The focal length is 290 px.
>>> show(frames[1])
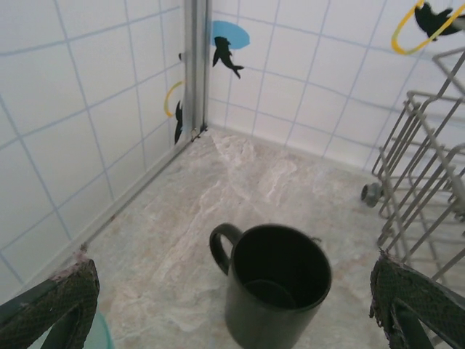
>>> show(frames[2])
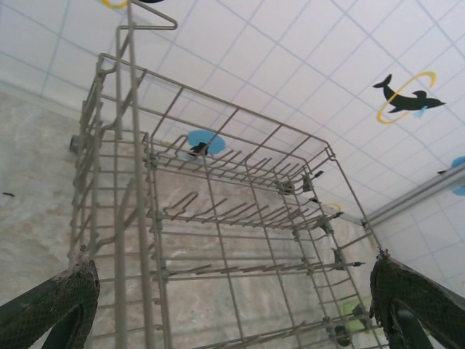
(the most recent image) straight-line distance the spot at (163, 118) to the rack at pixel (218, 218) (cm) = 21.2
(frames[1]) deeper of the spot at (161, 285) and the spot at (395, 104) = spot at (395, 104)
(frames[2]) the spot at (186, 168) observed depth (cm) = 57.1
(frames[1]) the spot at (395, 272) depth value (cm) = 8.2
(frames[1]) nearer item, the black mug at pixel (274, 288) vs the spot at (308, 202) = black mug at pixel (274, 288)
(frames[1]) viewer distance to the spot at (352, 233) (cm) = 38.3
